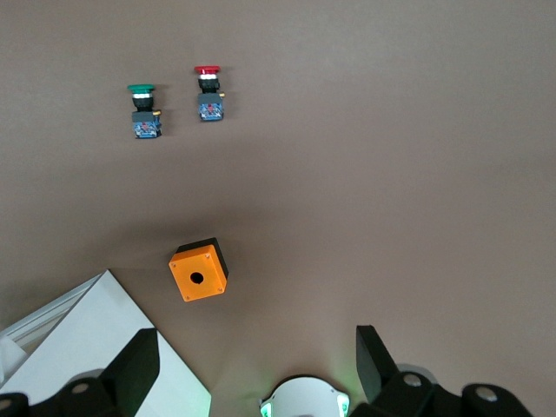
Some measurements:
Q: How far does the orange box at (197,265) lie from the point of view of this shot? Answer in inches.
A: 21.6 in
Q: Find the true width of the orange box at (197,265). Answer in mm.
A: 86 mm
